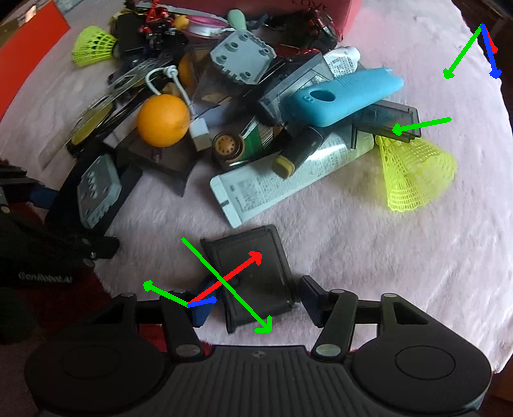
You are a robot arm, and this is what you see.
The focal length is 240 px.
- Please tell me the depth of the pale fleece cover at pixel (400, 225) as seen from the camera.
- 15.9cm
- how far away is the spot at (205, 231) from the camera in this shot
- 16.8cm
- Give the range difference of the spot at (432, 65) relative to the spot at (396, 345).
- 14.8cm
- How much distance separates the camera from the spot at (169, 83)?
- 16.9cm
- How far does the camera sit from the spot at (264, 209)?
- 16.3cm
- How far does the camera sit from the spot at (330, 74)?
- 14.5cm
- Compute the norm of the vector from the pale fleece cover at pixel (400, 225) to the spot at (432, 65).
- 25.2cm
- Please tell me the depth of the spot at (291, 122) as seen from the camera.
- 15.3cm
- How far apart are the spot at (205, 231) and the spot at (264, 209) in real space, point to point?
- 4.4cm
